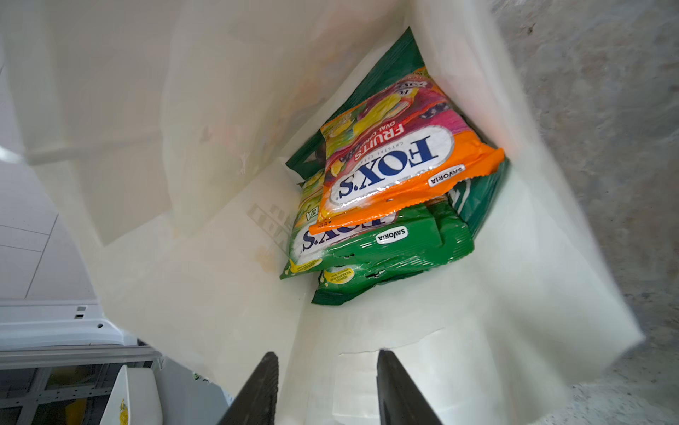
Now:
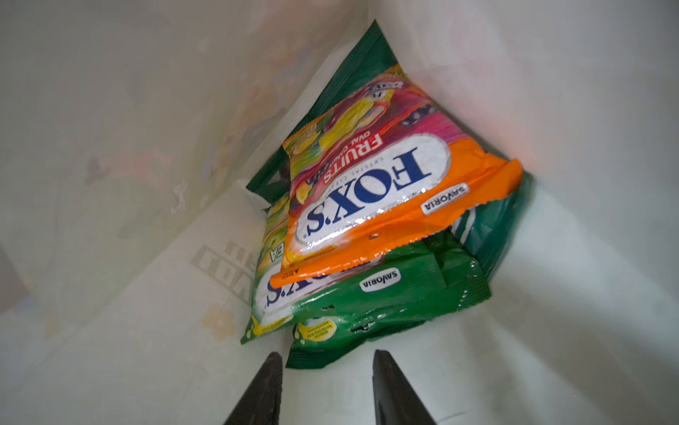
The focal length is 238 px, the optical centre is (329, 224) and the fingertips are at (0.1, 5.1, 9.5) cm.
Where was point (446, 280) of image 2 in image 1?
[442, 239]
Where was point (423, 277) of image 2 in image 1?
[425, 235]
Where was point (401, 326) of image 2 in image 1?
[404, 275]
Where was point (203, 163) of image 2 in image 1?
[260, 139]
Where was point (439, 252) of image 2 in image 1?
[439, 218]
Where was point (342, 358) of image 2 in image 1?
[357, 298]
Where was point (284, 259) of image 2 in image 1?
[318, 216]
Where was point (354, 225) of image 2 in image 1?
[376, 192]
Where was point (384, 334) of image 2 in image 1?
[391, 280]
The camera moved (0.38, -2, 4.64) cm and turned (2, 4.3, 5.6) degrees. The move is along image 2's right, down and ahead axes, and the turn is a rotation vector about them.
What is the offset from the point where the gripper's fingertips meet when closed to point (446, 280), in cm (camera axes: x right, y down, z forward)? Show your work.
Same point in image 1: (442, 239)
Lens distortion: small
Corrected for the turn = (442, 239) rotated by (-2, -4.3, -5.6) degrees = (422, 237)
Parallax in y = 237 - 280 = -43 px
Pixels from centre = 237 - 224 = 13 px
Depth = (focal length * move down - pixels from centre * move ahead) / parallax = (238 * (-2) - 13 * 4.64) / (-43) = (-476 - 60.32) / (-43) = -536.32 / (-43) = 12.5 cm
Right of the camera ≈ 6.2 cm
Down from the camera ≈ 2.7 cm
From the fingertips = (right, down, depth) - fingertips = (6.2, 2.7, 12.5) - (0.1, 5.1, 9.5) = (6.1, -2.4, 3.0) cm
Would closing now pinch that exact spot? no
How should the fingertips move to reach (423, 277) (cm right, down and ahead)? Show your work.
Same point in image 1: (425, 235)
Lens distortion: small
Corrected for the turn = (425, 235) rotated by (-2, -4.3, -5.6) degrees = (406, 235)
Parallax in y = 235 - 277 = -42 px
Pixels from centre = 235 - 224 = 11 px
Depth = (focal length * move down - pixels from centre * move ahead) / parallax = (238 * (-2) - 11 * 4.64) / (-42) = (-476 - 51.04) / (-42) = -527.04 / (-42) = 12.5 cm
Right of the camera ≈ 5.0 cm
Down from the camera ≈ 2.6 cm
From the fingertips = (right, down, depth) - fingertips = (5.0, 2.6, 12.5) - (0.1, 5.1, 9.5) = (4.9, -2.5, 3.0) cm
Would closing now pinch that exact spot? no
